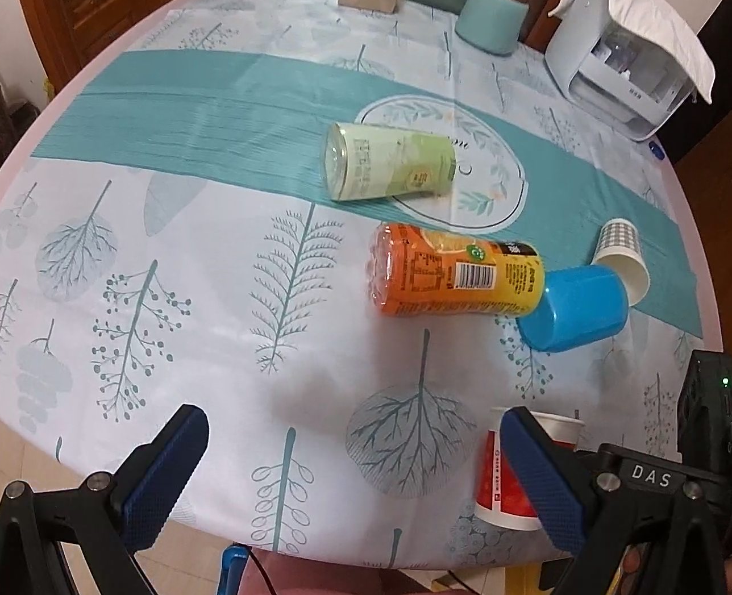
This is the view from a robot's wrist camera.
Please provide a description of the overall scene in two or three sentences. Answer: The photo shows a table covered with a white cloth that has a teal band and a botanical print. A pale green container, an orange bottle, a blue cup and a small white cup with a grey pattern lie on their sides on the table, with a red and white cup nearer the camera. The two jaws of a black gripper with dark blue pads appear in the foreground, and a white container stands at the far right of the table.
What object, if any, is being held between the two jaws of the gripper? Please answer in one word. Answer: Nothing
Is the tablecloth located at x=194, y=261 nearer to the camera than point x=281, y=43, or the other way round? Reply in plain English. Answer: Between point x=281, y=43 and the tablecloth located at x=194, y=261, the one that comes first in depth is the tablecloth located at x=194, y=261.
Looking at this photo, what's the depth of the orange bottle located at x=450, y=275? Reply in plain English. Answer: From the lens, the orange bottle located at x=450, y=275 is about 23.4 cm away.
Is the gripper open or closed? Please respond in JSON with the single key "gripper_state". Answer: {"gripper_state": "open"}
